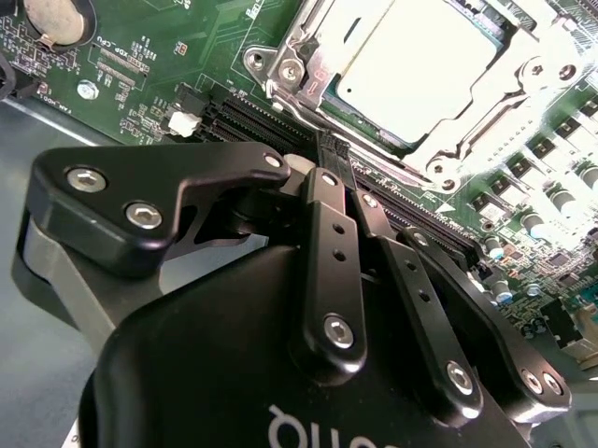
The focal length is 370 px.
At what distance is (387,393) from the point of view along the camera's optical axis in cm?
7.1

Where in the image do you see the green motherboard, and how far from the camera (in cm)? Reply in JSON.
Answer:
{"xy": [187, 47], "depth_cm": 13.6}

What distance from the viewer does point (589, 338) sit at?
0.18m

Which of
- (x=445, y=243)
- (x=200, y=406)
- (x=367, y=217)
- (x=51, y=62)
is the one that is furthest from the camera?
(x=445, y=243)

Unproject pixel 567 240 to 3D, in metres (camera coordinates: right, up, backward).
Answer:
(0.129, -0.008, -0.175)

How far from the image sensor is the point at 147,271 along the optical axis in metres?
0.07

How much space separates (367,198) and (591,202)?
10.8 centimetres

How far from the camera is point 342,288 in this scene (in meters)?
0.08

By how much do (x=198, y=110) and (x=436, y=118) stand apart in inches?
3.43

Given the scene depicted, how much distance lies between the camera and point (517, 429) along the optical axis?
0.08 m

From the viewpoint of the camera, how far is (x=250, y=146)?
11.8cm

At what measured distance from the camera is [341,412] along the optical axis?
0.207 feet

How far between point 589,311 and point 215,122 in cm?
21.3

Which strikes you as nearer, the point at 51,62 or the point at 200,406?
the point at 200,406

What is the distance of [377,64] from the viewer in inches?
4.98

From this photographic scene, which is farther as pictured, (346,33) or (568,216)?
(568,216)

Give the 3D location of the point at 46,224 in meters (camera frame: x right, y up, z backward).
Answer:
(-0.048, 0.000, -0.071)

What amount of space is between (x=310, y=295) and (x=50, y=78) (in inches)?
5.69
